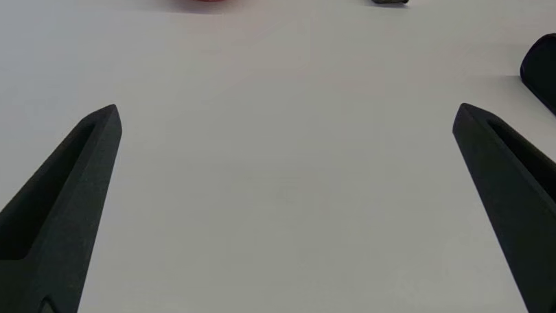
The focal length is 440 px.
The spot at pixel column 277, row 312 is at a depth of 18.6 cm.
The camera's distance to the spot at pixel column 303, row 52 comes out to 33.1 cm.
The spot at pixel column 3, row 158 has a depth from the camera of 23.7 cm.
